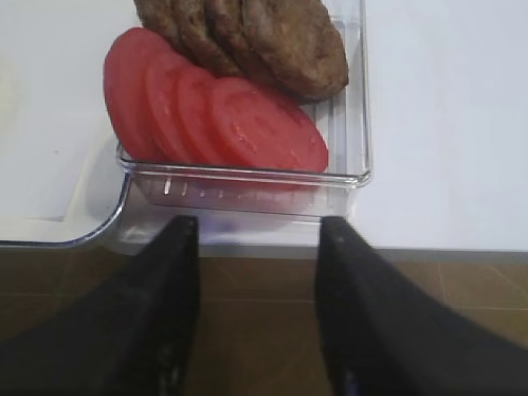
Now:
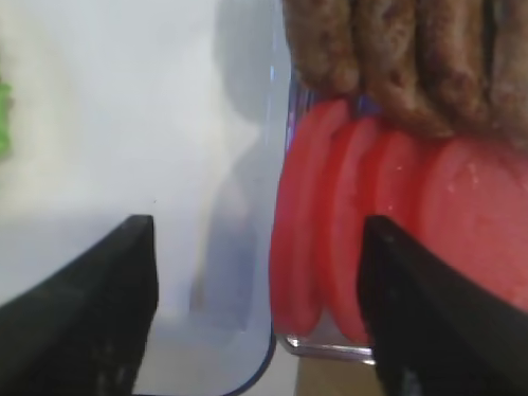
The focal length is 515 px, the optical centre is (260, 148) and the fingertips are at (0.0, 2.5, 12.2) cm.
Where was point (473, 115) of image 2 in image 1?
[239, 45]
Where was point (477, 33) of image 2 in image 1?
[234, 7]
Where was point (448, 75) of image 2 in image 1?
[217, 17]
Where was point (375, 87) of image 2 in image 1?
[184, 31]
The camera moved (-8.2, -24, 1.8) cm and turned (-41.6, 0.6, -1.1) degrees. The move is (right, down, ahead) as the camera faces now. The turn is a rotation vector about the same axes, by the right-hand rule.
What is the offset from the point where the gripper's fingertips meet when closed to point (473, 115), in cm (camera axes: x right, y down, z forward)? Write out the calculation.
Match in image 1: (239, 45)
Lens distortion: small
With the camera's turn undone = (239, 45) rotated by (41.6, -0.6, 1.1) degrees = (227, -534)
Disparity in y = -534 - 115 = -649 px
Pixels from centre = -534 - 148 = -682 px
Depth = (focal length * move down - pixels from centre * move ahead) / disparity = (515 * (-24) - (-682) * 1.8) / (-649) = (-12360 - (-1227.6)) / (-649) = -11132.4 / (-649) = 17.2 cm
Right of the camera = (x - centre x) * depth / focal length = (473 - 260) * 17.2 / 515 = 7.1 cm
Down from the camera = (y - centre y) * depth / focal length = (115 - 148) * 17.2 / 515 = -1.1 cm
From the fingertips = (right, down, depth) - fingertips = (7.1, -1.1, 17.2) - (0.0, 2.5, 12.2) = (7.1, -3.6, 5.0) cm
If I closed now, would that point be between the fingertips? no
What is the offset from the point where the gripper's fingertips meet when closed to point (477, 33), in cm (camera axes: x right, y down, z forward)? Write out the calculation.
Match in image 1: (234, 7)
Lens distortion: small
With the camera's turn undone = (234, 7) rotated by (41.6, -0.6, 1.1) degrees = (217, -644)
Disparity in y = -644 - 33 = -677 px
Pixels from centre = -644 - 148 = -792 px
Depth = (focal length * move down - pixels from centre * move ahead) / disparity = (515 * (-24) - (-792) * 1.8) / (-677) = (-12360 - (-1425.6)) / (-677) = -10934.4 / (-677) = 16.2 cm
Right of the camera = (x - centre x) * depth / focal length = (477 - 260) * 16.2 / 515 = 6.8 cm
Down from the camera = (y - centre y) * depth / focal length = (33 - 148) * 16.2 / 515 = -3.6 cm
From the fingertips = (right, down, depth) - fingertips = (6.8, -3.6, 16.2) - (0.0, 2.5, 12.2) = (6.8, -6.1, 4.0) cm
If I closed now, would that point be between the fingertips? no
